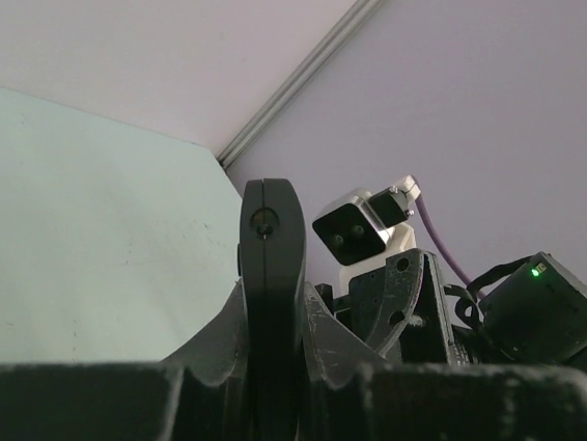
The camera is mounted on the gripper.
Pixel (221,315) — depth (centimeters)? 11.2 cm
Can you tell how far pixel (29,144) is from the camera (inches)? 20.2 in
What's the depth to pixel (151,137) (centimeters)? 76.0 cm
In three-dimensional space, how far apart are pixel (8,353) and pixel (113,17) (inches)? 18.1 in
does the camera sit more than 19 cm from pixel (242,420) no
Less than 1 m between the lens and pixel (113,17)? yes
